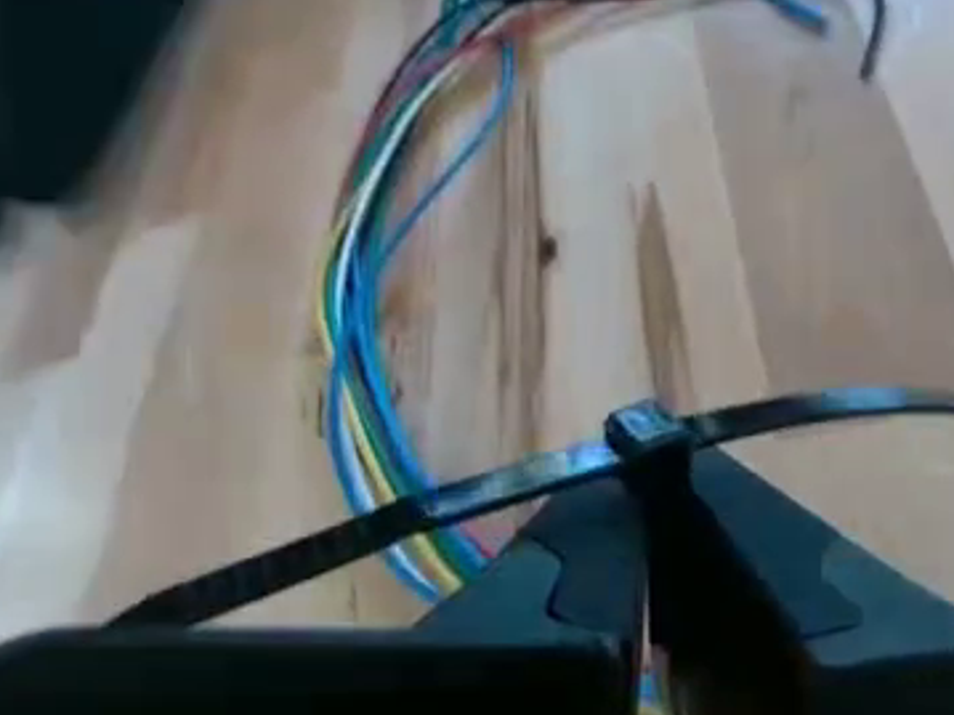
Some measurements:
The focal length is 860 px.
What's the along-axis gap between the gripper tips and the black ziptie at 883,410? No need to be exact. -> 5 cm.
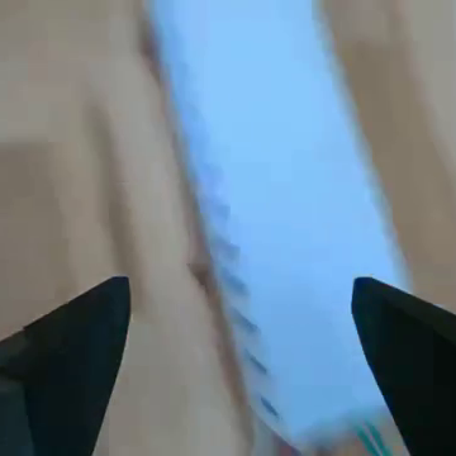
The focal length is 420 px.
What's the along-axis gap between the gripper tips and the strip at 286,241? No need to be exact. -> 6 cm.
